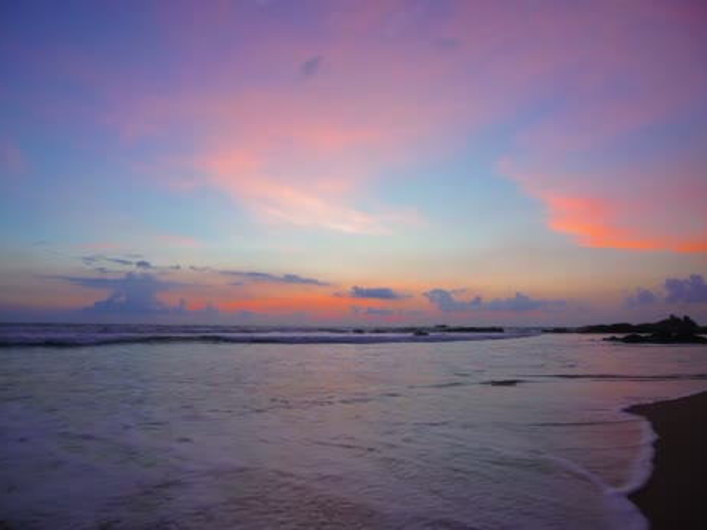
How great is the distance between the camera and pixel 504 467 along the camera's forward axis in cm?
500

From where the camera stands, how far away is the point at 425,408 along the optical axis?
8395 mm

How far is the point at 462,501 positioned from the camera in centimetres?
402

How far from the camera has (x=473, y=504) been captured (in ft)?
13.0

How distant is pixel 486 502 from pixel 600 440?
3038mm

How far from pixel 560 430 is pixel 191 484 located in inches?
198

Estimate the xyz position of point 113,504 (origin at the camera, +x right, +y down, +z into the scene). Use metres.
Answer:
(-1.96, 1.96, 3.87)

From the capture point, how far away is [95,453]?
5.39m

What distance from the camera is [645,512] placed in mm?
3847

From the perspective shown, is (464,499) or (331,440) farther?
(331,440)

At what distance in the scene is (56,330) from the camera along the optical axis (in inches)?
1689

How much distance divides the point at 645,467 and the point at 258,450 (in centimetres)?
417

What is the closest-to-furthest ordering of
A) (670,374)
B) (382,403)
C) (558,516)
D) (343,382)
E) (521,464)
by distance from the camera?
1. (558,516)
2. (521,464)
3. (382,403)
4. (343,382)
5. (670,374)

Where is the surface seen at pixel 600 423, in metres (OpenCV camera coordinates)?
(3.71, 2.40, 7.29)

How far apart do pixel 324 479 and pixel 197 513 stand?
126cm

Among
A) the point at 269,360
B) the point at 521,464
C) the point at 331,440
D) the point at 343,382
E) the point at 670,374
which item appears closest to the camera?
the point at 521,464

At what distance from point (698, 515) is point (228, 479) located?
12.8ft

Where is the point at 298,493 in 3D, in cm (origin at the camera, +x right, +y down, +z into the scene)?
(-48, 198, 413)

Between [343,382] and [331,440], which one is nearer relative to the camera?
[331,440]

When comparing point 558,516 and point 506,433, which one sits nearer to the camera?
point 558,516

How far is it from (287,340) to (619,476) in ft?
114

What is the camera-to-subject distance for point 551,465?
16.6 ft

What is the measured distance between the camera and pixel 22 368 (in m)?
13.9
